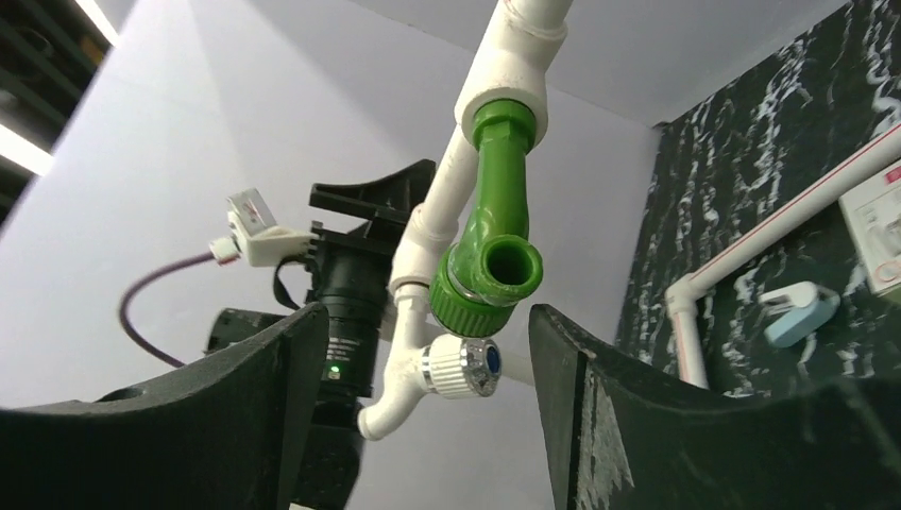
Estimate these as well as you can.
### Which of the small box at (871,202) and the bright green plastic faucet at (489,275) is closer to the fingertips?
bright green plastic faucet

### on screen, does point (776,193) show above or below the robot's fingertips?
above

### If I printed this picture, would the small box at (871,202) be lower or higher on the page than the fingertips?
higher

